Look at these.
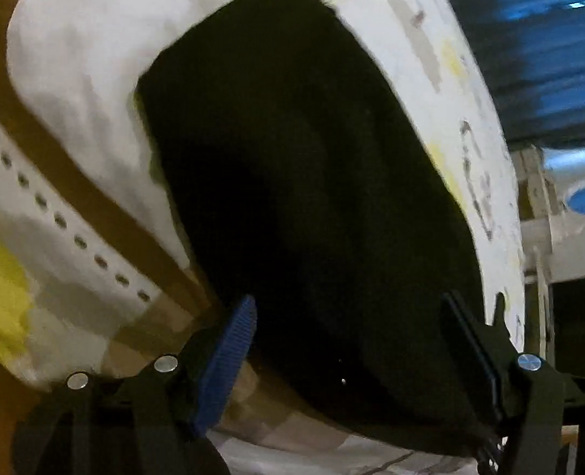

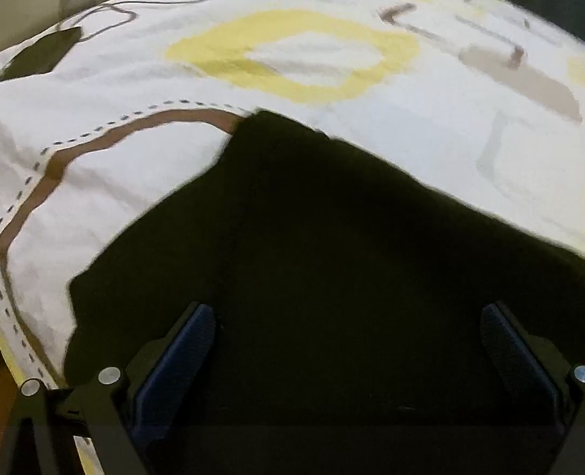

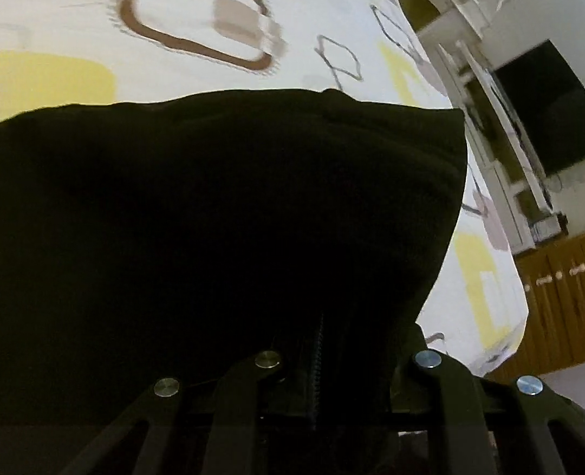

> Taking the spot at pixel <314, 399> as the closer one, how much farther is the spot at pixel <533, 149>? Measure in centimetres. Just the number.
141.4
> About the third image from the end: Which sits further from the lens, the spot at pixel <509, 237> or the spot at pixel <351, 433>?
spot at pixel <509, 237>
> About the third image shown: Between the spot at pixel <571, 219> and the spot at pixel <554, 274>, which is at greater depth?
spot at pixel <571, 219>
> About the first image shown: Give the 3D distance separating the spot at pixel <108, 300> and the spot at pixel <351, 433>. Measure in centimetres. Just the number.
21.2
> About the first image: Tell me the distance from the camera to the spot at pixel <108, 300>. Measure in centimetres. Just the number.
12.1
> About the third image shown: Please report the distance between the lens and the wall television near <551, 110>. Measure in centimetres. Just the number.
138.3
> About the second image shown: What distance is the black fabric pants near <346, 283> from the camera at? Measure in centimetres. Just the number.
12.3
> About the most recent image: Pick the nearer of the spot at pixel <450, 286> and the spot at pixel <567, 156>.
spot at pixel <450, 286>
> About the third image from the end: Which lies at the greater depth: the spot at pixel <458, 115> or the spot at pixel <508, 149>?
spot at pixel <508, 149>
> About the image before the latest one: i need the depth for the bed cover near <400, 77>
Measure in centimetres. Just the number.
28.5
